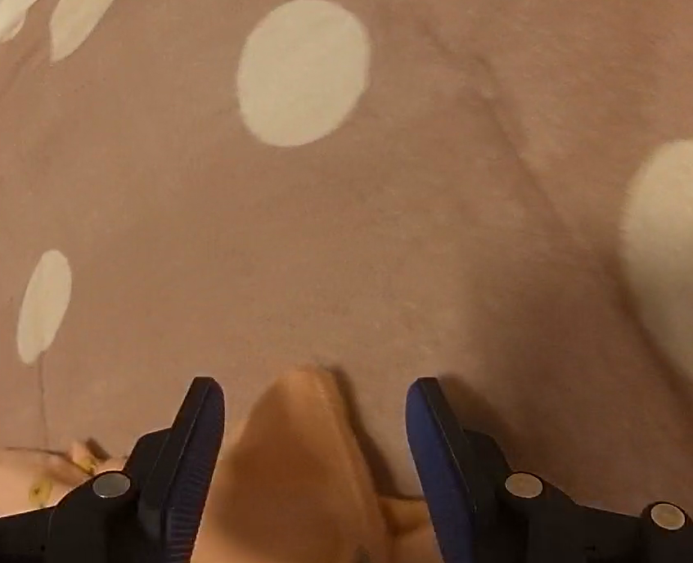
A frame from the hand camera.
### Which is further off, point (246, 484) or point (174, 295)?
Point (174, 295)

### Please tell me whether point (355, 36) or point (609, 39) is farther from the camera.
Point (355, 36)

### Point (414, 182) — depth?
16.1cm

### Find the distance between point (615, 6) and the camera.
13.8cm

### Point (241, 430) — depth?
14.9cm

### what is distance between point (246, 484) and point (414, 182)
10.7cm

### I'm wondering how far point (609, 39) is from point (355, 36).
9.9cm

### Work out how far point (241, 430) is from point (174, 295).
7.7cm

